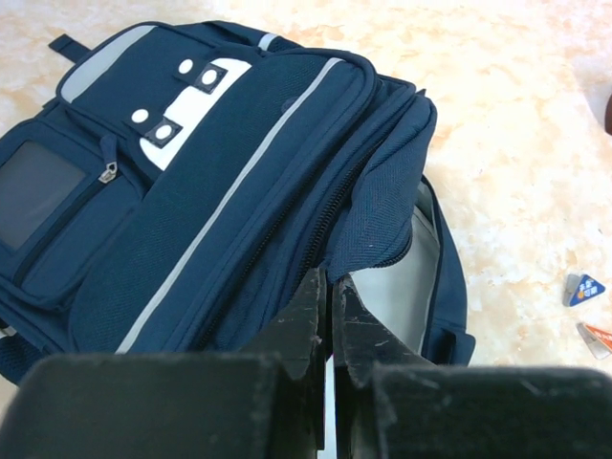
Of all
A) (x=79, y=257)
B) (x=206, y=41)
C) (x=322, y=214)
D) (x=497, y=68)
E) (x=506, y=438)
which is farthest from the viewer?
(x=497, y=68)

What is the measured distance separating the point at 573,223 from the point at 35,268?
53.9cm

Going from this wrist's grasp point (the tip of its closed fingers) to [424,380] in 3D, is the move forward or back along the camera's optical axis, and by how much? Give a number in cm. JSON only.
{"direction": "back", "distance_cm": 11.7}

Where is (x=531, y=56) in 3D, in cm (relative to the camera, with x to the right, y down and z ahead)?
(31.8, -24.4, 56.1)

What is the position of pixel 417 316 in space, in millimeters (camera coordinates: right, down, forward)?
(98, 77, 357)

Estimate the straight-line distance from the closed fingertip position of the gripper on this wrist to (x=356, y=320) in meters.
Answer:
0.053

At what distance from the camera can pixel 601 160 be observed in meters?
0.507

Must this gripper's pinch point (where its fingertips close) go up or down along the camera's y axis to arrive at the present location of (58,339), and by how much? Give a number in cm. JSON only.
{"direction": "down", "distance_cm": 5.6}

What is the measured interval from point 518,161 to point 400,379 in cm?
53.8

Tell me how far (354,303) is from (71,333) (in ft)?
0.791

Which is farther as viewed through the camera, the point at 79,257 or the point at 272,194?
the point at 79,257

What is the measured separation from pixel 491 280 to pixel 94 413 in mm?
460

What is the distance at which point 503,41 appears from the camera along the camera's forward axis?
0.566m

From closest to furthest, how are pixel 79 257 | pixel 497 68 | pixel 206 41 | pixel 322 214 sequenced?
pixel 322 214 → pixel 79 257 → pixel 206 41 → pixel 497 68

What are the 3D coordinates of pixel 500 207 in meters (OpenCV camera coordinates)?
(0.228, -0.026, 0.470)

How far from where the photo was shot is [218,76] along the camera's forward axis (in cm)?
33.9

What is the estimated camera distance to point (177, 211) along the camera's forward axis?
270 millimetres

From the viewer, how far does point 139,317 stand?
24.6 centimetres

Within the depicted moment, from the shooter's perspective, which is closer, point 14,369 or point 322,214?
point 322,214

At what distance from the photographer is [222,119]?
298mm

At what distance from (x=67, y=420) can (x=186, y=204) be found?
0.248 meters

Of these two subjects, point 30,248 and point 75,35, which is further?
point 75,35

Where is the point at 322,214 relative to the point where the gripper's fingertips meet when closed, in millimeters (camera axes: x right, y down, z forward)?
(1, -27, 74)

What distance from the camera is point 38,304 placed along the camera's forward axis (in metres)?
0.293

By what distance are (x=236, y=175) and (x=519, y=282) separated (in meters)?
0.339

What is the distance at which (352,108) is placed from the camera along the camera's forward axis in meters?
0.247

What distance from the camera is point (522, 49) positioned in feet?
1.852
